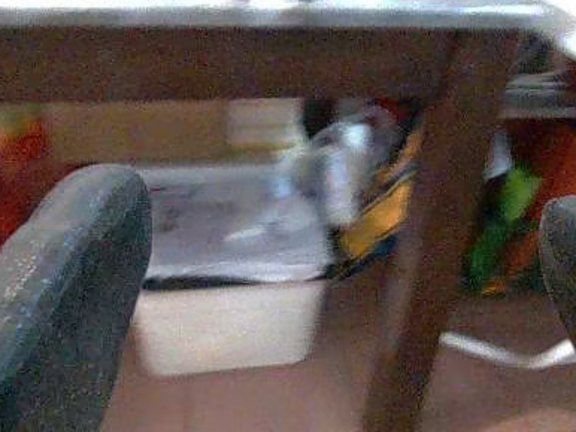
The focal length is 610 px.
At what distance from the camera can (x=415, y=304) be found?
0.778 m

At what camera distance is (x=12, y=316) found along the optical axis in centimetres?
6.4

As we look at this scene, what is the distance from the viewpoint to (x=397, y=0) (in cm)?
54.4

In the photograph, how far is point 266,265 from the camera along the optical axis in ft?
3.160

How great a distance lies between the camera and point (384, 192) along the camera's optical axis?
1063mm

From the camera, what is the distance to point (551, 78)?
2.853ft

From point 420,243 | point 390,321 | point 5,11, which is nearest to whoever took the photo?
point 5,11

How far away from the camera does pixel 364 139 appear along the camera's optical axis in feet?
3.455

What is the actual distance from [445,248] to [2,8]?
528 mm

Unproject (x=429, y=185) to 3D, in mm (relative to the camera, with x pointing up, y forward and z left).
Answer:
(35, 682, -161)

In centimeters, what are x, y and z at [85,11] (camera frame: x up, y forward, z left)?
(16.8, 48.9, 16.5)

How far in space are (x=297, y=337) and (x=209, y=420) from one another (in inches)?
8.03

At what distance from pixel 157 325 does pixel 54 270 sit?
99.0 centimetres

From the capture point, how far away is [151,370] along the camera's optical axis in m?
1.098

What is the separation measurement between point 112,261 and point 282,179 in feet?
3.446

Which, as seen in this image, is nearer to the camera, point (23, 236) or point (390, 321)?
point (23, 236)

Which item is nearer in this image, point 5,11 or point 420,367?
point 5,11

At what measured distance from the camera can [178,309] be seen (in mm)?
1008

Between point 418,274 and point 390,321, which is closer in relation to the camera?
point 418,274

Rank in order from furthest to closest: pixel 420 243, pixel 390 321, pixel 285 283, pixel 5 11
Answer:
pixel 285 283, pixel 390 321, pixel 420 243, pixel 5 11

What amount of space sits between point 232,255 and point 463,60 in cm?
51.7

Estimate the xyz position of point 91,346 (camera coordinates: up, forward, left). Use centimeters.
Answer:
(-1.6, 7.8, 2.4)

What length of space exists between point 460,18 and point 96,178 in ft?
1.691
